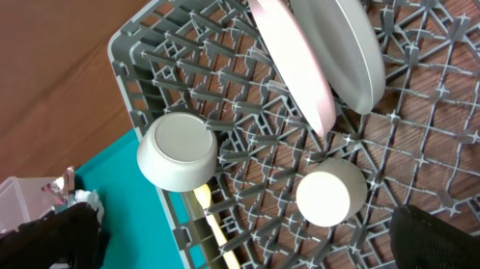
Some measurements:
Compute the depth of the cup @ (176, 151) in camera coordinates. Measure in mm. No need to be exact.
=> 418 millimetres.
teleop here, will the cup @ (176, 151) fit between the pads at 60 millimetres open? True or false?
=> False.
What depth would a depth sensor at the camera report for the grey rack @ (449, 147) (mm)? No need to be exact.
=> 368 millimetres.
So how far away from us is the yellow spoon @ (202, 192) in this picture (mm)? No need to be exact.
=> 472 millimetres.
